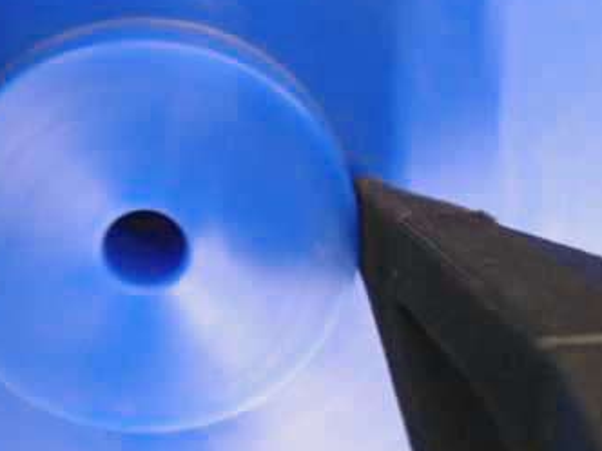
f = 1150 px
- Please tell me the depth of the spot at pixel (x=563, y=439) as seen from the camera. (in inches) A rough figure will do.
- about 4 in
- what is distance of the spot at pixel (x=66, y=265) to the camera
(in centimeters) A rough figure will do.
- about 17 cm
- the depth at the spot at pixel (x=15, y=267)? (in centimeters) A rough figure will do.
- about 17 cm
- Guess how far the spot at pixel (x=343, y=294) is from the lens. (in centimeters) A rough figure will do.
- about 18 cm
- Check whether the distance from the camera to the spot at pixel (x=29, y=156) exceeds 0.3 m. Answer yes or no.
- no
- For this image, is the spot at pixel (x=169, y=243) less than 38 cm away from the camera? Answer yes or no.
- yes
